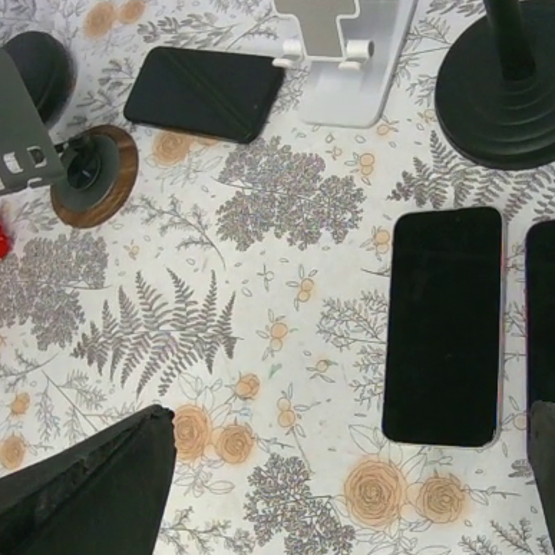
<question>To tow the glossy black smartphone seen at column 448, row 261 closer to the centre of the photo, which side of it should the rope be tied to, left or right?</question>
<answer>left</answer>
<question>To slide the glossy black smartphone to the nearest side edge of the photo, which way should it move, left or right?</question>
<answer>right</answer>
